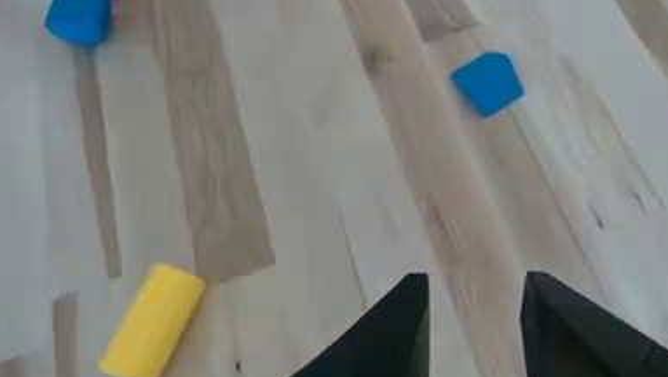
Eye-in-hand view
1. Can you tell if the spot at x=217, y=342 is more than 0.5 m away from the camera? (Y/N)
N.
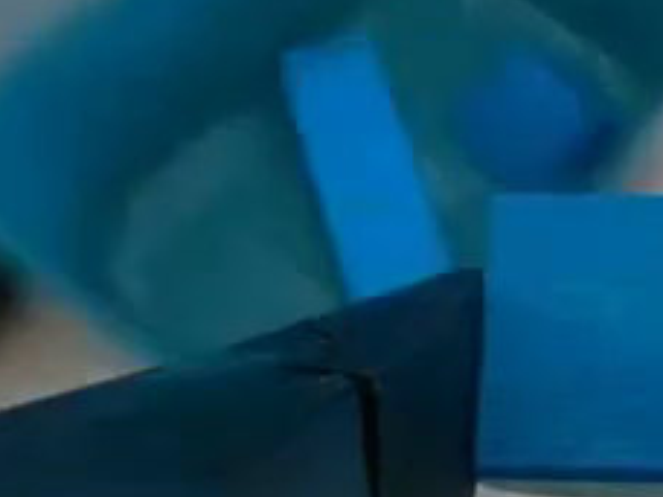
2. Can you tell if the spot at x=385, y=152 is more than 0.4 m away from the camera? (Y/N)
N.
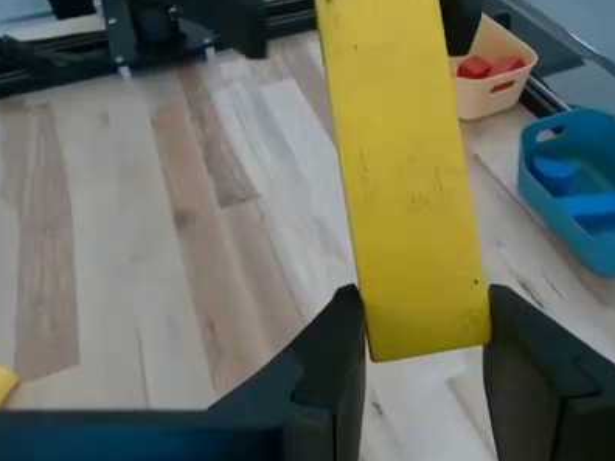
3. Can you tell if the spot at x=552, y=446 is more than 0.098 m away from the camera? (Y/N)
N.
